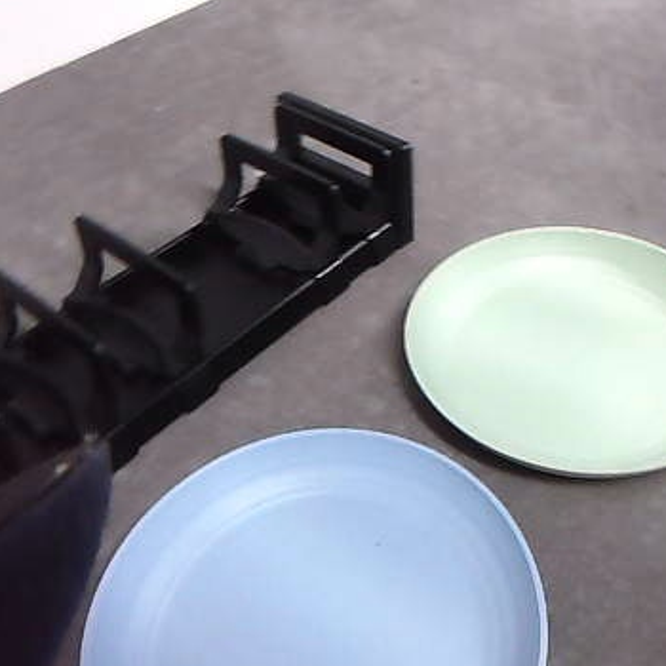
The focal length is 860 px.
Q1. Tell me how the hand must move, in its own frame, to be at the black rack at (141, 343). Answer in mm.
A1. left by 153 / down by 136 / forward by 349

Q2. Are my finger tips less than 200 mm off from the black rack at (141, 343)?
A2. nope

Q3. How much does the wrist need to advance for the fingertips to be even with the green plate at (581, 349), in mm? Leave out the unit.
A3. 360

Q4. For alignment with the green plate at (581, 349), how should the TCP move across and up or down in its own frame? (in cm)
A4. right by 10.8 / down by 14.5

